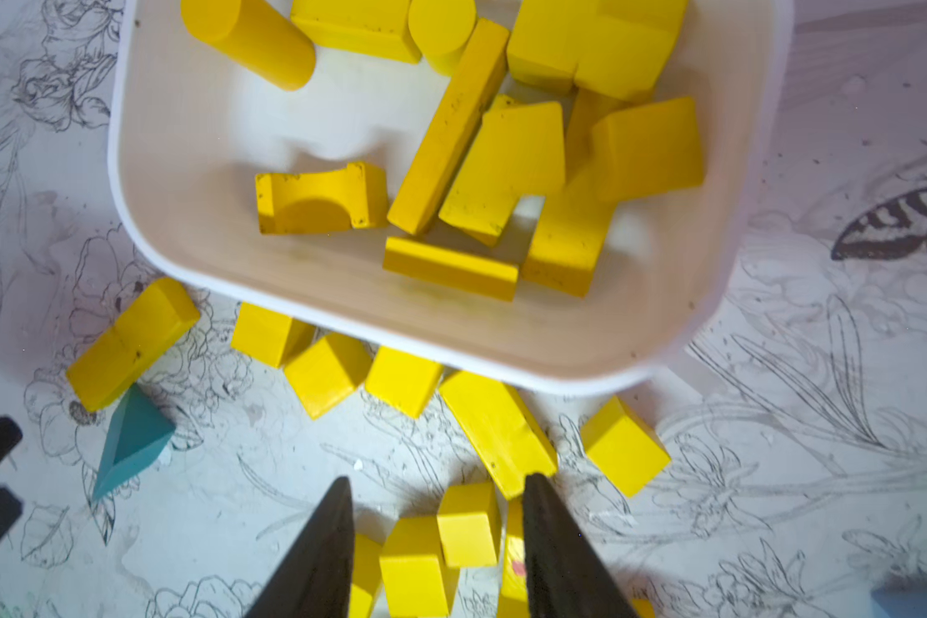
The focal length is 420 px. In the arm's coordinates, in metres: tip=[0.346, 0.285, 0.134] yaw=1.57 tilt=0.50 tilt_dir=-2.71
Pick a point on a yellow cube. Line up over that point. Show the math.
Yellow cube: at (624, 449)
Where the gripper would land: (491, 371)
Offset right in the picture ≈ 0.058 m
Offset up in the picture ≈ -0.025 m
Picture right, in the arm's axes = (cos(yaw), sin(yaw)) = (cos(1.57), sin(1.57)) = (0.001, 1.000)
Picture up, in the arm's axes = (-sin(yaw), cos(yaw)) = (-1.000, 0.001)
Move = offset right × picture right + offset up × picture up = 0.058 × (0.001, 1.000) + (-0.025) × (-1.000, 0.001) = (0.025, 0.058) m
Target = tip + move = (0.346, 0.285) + (0.025, 0.058) = (0.371, 0.343) m
Length of the move = √(0.025² + 0.058²) = 0.063 m
Lined up already (within 0.02 m)? 0.063 ≥ 0.02, so no
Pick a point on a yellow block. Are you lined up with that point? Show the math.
Yellow block: at (157, 319)
Where the gripper would land: (491, 371)
Offset right in the picture ≈ -0.193 m
Offset up in the picture ≈ 0.017 m
Picture right, in the arm's axes = (cos(yaw), sin(yaw)) = (cos(1.57), sin(1.57)) = (0.001, 1.000)
Picture up, in the arm's axes = (-sin(yaw), cos(yaw)) = (-1.000, 0.001)
Move = offset right × picture right + offset up × picture up = -0.193 × (0.001, 1.000) + 0.017 × (-1.000, 0.001) = (-0.017, -0.193) m
Target = tip + move = (0.346, 0.285) + (-0.017, -0.193) = (0.329, 0.092) m
Length of the move = √((-0.017)² + (-0.193)²) = 0.194 m
Lined up (within 0.02 m)? 0.194 ≥ 0.02, so no
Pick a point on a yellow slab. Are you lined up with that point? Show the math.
Yellow slab: at (478, 74)
Where the gripper would land: (491, 371)
Offset right in the picture ≈ -0.004 m
Offset up in the picture ≈ 0.124 m
Picture right, in the arm's axes = (cos(yaw), sin(yaw)) = (cos(1.57), sin(1.57)) = (0.001, 1.000)
Picture up, in the arm's axes = (-sin(yaw), cos(yaw)) = (-1.000, 0.001)
Move = offset right × picture right + offset up × picture up = -0.004 × (0.001, 1.000) + 0.124 × (-1.000, 0.001) = (-0.124, -0.004) m
Target = tip + move = (0.346, 0.285) + (-0.124, -0.004) = (0.222, 0.281) m
Length of the move = √((-0.124)² + (-0.004)²) = 0.124 m
Lined up (within 0.02 m)? 0.124 ≥ 0.02, so no
